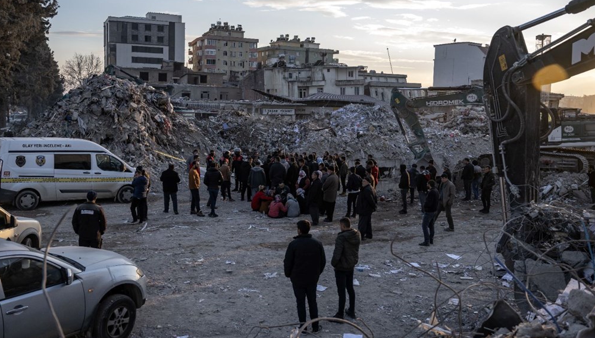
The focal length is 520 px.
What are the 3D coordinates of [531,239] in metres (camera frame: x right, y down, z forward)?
(3.65, 1.10, 8.32)

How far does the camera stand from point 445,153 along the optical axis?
86.3ft

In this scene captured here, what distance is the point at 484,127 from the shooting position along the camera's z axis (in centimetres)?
3339

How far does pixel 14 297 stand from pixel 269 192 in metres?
11.1

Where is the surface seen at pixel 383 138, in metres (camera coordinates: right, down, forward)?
(4.79, -1.69, 29.42)

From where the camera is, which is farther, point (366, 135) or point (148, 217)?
point (366, 135)

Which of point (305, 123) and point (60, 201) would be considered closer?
point (60, 201)

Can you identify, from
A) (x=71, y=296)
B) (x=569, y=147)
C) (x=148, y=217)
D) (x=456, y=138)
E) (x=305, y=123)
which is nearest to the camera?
(x=71, y=296)

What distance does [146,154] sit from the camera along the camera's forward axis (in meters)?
23.3

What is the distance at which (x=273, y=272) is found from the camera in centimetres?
1034

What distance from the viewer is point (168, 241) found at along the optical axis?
1272 cm

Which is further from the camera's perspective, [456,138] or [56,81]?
[56,81]

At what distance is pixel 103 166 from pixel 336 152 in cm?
1368

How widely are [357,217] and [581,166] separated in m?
9.27

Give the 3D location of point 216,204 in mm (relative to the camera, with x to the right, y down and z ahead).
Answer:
(-2767, 1224, 17935)

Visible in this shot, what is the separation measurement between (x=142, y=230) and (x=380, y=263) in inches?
255

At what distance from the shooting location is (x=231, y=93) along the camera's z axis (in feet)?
227

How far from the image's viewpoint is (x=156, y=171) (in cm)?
2251

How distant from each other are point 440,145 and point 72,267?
927 inches

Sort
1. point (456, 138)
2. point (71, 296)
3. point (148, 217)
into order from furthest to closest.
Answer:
point (456, 138)
point (148, 217)
point (71, 296)

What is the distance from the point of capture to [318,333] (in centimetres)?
752

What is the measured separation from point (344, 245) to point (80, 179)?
12308 millimetres

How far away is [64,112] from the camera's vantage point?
23911 millimetres
